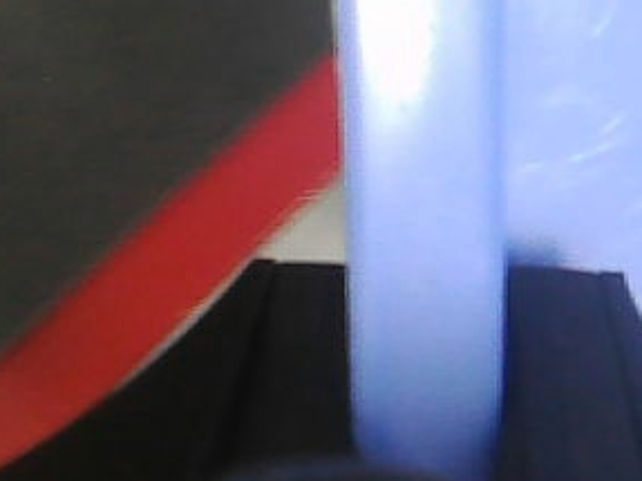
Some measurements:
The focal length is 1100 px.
What's the distance to the point at column 173, row 5 from the camera position? Use a full sentence. The depth of the point at column 173, row 5 is 29.8 cm.
What's the distance to the point at column 544, row 278 from the camera position? Use a full sentence. The depth of the point at column 544, row 278 is 10.2 cm.
What's the distance to the point at column 16, row 437 from the camera position? Use a full sentence. The depth of the point at column 16, row 437 is 30.2 cm.
What's the distance to the point at column 365, row 240 from the camera position? Use a full sentence. The depth of the point at column 365, row 240 is 9.0 cm.
What's the distance to the point at column 475, row 390 from the camera position? Use a full sentence. The depth of the point at column 475, row 390 is 9.0 cm.
What's the distance to the point at column 401, row 285 from the camera position? Use a full sentence. The depth of the point at column 401, row 285 is 9.0 cm.
Please report the distance between the lens and the point at column 269, row 385. Use a full sentence. Looking through the camera, the point at column 269, row 385 is about 9.0 cm away.
